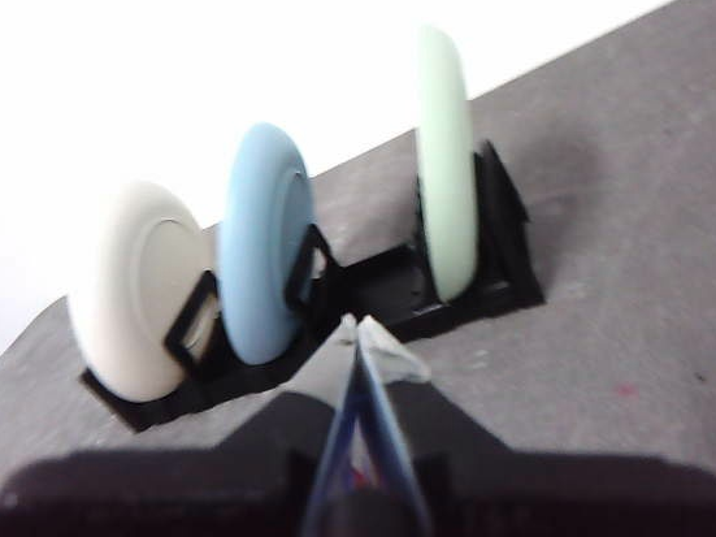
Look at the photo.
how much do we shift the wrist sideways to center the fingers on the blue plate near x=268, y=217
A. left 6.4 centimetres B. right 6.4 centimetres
A

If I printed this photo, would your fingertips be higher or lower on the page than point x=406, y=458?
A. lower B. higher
B

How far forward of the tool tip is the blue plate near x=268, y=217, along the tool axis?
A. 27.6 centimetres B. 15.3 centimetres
A

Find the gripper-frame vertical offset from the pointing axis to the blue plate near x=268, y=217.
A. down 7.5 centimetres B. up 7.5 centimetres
A

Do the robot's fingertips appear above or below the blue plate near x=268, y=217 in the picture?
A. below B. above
A

